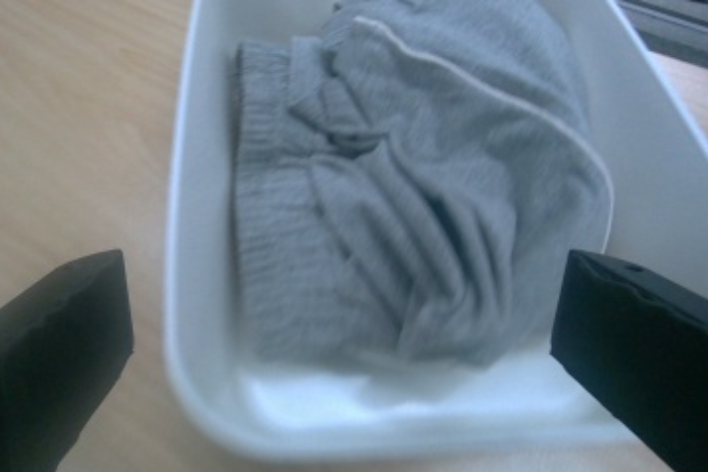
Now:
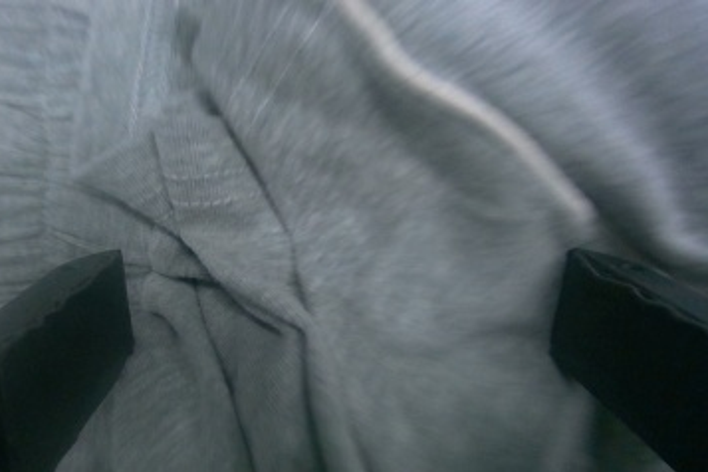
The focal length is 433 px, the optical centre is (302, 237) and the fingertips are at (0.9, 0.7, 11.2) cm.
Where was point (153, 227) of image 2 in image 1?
[316, 130]
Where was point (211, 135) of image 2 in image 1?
[342, 87]
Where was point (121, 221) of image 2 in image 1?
[304, 128]
